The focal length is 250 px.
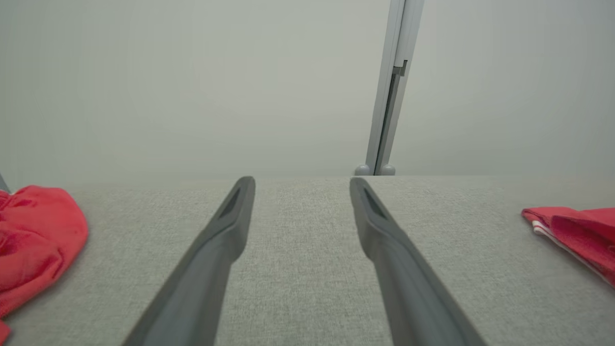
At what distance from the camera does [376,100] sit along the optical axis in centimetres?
58.2

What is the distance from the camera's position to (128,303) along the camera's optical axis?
17.0 cm

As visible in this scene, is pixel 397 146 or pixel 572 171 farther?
pixel 572 171

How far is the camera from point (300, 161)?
63.9 centimetres

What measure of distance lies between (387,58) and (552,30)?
39.1 cm

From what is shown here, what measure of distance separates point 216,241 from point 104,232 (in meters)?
0.237

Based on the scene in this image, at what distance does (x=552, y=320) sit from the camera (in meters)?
0.161

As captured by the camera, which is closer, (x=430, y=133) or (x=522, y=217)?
(x=522, y=217)

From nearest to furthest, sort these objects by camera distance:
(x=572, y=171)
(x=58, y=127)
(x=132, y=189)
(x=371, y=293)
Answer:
(x=371, y=293), (x=132, y=189), (x=58, y=127), (x=572, y=171)

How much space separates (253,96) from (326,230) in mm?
412

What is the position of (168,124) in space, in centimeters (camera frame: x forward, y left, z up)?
(57.3, 32.2, 11.1)

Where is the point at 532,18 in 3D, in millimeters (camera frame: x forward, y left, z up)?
(511, -497, 343)

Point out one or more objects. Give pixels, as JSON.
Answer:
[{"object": "crumpled red cloth", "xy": [25, 236]}]

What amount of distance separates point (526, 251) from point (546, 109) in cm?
62.8

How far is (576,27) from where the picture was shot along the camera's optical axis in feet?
1.716

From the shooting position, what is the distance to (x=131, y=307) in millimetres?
167

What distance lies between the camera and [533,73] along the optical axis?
569mm

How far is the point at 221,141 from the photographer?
601 mm
